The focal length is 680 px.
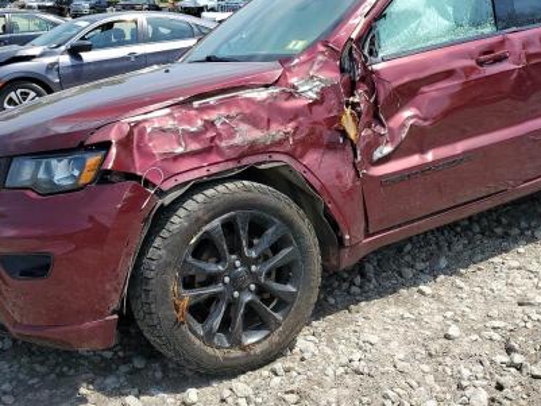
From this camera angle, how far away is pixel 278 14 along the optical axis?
12.2 feet

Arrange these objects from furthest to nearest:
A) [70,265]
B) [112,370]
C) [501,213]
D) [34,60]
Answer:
1. [34,60]
2. [501,213]
3. [112,370]
4. [70,265]

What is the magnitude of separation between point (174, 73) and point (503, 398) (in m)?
2.14

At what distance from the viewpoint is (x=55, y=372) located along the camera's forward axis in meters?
3.18

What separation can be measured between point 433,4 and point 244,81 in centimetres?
121

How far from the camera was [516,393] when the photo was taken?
2.76 meters

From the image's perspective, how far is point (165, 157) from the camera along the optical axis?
2.70m

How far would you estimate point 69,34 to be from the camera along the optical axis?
31.3ft

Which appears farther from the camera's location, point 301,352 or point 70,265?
point 301,352

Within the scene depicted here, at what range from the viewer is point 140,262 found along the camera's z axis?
2.75 m

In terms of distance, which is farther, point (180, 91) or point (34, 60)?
point (34, 60)

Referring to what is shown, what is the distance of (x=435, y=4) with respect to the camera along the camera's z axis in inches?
137

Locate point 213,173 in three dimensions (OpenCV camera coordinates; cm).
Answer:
(-23, -12, 279)

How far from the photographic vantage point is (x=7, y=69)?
29.4 ft

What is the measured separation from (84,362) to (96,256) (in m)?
0.81

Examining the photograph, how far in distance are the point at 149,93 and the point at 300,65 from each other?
0.68 m

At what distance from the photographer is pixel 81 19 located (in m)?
9.79

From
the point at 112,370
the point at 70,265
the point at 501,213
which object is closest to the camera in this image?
the point at 70,265

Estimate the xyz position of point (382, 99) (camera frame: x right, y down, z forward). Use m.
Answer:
(0.53, -0.49, 3.18)

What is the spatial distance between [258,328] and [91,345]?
704 millimetres

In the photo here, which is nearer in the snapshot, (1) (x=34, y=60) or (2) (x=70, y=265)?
(2) (x=70, y=265)

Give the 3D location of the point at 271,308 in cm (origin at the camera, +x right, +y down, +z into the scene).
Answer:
(1, 46, 304)

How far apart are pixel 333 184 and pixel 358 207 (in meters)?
0.19
